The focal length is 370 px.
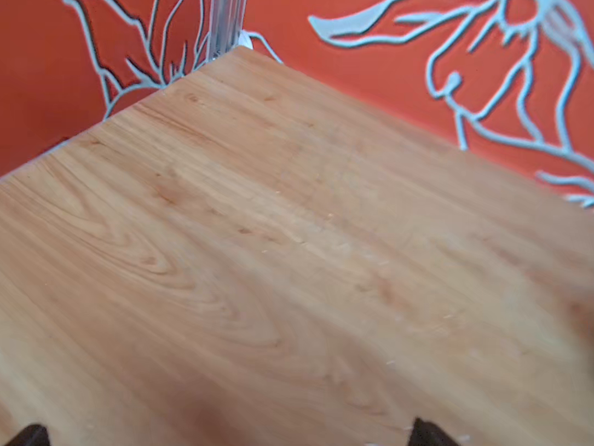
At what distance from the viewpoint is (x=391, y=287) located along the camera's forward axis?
11.80 inches

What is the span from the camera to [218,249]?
0.901ft

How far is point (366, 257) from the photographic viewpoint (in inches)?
12.31

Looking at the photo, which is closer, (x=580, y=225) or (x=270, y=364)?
(x=270, y=364)

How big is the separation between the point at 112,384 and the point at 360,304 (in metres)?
0.175

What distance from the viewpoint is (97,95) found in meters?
0.331

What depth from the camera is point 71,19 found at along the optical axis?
27.7 cm

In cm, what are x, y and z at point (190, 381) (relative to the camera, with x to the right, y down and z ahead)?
(-6.3, 8.6, 20.5)

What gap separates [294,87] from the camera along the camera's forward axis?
479 mm

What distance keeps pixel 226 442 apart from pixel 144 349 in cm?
6.9

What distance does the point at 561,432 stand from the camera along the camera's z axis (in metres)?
0.258

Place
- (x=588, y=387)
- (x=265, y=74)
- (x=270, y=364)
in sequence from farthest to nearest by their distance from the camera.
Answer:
(x=265, y=74)
(x=588, y=387)
(x=270, y=364)

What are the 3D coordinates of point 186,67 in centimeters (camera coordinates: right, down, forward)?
(-13.6, -17.8, 43.6)

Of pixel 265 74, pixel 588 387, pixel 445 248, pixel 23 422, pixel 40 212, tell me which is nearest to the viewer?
pixel 23 422

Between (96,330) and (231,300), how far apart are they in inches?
3.51

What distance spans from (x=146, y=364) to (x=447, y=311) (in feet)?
0.721

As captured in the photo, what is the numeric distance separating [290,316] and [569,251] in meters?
0.289

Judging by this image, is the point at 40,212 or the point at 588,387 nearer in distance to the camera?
the point at 40,212

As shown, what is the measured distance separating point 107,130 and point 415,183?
31.0cm

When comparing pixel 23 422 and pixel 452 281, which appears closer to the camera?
pixel 23 422

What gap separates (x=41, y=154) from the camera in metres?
0.291

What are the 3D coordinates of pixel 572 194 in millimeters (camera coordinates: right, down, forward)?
(286, -27, 460)

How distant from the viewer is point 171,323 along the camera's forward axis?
0.734 ft
